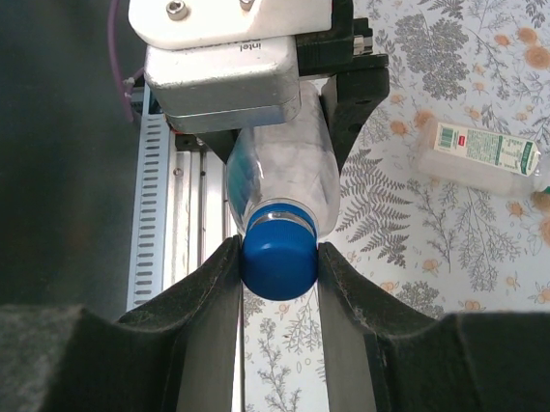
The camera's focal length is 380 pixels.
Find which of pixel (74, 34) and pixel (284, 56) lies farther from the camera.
pixel (74, 34)
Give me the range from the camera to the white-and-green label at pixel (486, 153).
about 42 cm
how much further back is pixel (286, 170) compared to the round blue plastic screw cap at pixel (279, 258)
about 4 cm
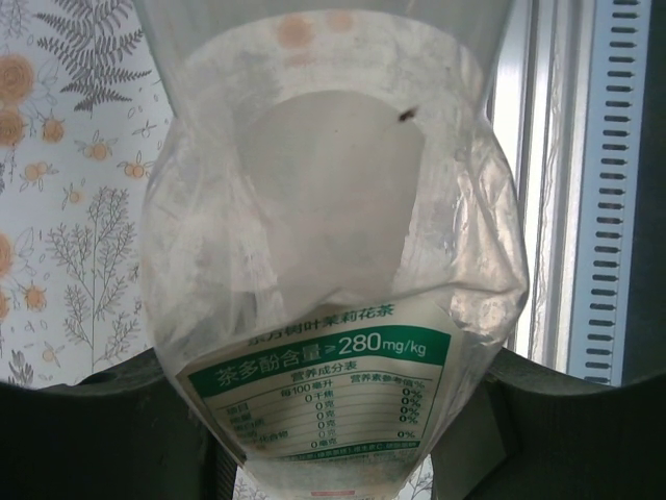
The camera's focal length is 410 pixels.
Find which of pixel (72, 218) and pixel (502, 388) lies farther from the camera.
pixel (72, 218)
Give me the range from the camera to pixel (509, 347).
about 31 cm
